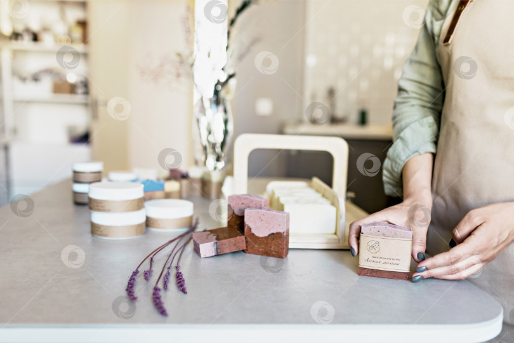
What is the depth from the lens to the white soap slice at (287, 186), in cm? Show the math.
Opposite edges: (265, 191), (308, 182)
True size parallel to the image plane: about 12.6 cm
Size in the image = sqrt((308 - 265)^2 + (191 - 182)^2) = 44 px
Focal length: about 400 px
Depth = focal length * true size / size in the image = 400 * 12.6 / 44 = 114.5 cm
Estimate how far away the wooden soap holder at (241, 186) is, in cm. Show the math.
Opposite edges: (231, 189), (346, 189)
True size parallel to the image plane: about 29.6 cm
Size in the image = 346 - 231 = 115 px
Depth = focal length * true size / size in the image = 400 * 29.6 / 115 = 103.0 cm
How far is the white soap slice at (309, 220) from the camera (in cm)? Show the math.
Opposite edges: (281, 209), (336, 209)
True size parallel to the image plane: about 12.0 cm
Size in the image = 336 - 281 = 55 px
Depth = focal length * true size / size in the image = 400 * 12.0 / 55 = 87.3 cm
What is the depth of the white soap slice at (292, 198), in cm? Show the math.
Opposite edges: (270, 198), (321, 197)
True size parallel to the image plane: about 13.0 cm
Size in the image = sqrt((321 - 270)^2 + (198 - 197)^2) = 51 px
Depth = focal length * true size / size in the image = 400 * 13.0 / 51 = 102.0 cm
